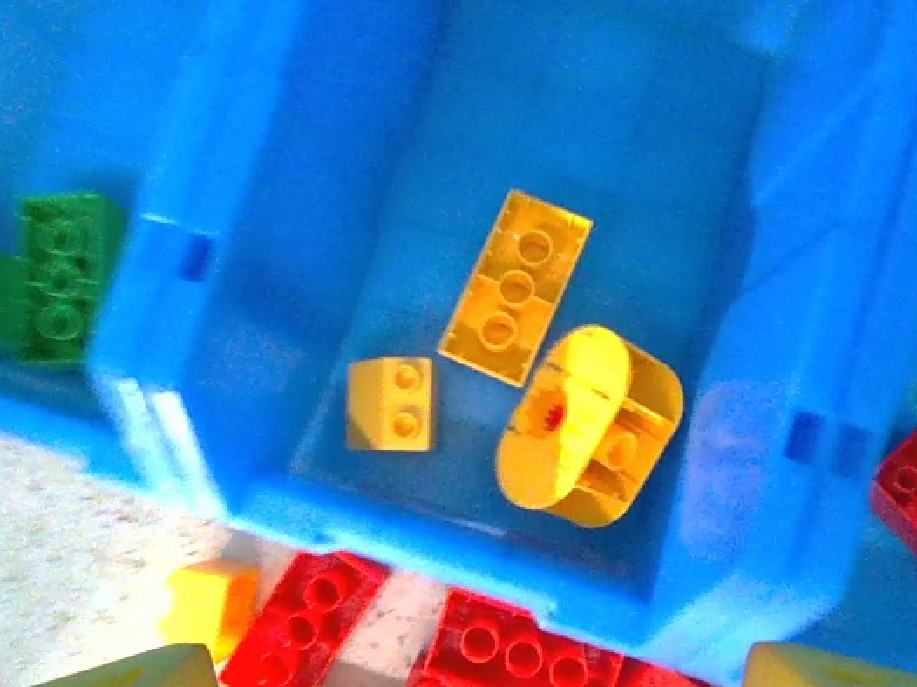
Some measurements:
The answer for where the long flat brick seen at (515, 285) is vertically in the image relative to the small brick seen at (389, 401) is up.
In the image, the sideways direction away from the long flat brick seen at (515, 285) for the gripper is left.
